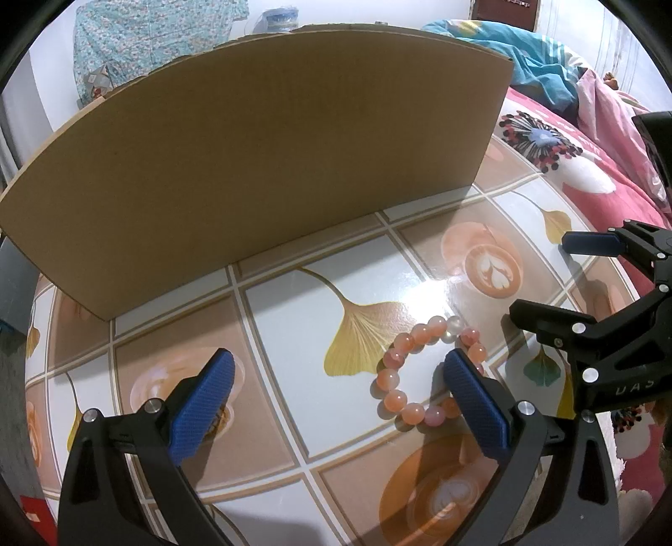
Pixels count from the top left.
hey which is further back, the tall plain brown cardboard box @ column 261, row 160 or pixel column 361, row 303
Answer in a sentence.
I think pixel column 361, row 303.
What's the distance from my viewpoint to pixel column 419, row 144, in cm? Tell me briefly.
Somewhere near 12.2 cm.
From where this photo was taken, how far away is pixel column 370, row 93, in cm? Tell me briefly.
Around 8.6 cm.
